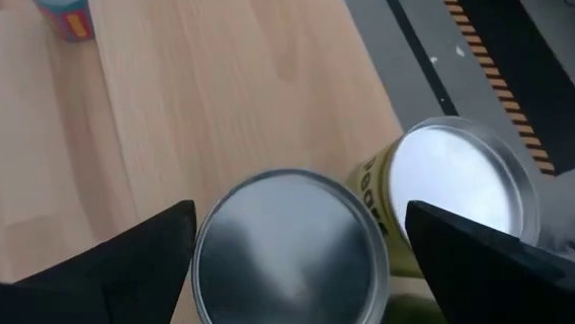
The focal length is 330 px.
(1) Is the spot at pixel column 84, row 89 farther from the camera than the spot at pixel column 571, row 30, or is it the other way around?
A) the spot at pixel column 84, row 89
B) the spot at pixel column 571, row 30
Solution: B
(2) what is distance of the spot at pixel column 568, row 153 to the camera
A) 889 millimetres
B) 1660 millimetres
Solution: B
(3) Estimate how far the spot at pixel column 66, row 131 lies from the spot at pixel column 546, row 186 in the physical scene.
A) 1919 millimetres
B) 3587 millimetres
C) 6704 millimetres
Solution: A
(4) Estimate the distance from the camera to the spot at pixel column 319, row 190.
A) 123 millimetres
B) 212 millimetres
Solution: A
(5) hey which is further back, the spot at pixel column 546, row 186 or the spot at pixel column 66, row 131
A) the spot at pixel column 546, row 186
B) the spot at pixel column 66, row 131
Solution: A
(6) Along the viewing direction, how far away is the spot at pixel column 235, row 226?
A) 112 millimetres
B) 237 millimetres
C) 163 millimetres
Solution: A
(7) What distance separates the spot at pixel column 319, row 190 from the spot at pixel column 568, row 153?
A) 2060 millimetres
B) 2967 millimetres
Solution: A
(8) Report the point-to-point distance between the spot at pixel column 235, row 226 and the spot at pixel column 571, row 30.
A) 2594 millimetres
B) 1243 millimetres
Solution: A
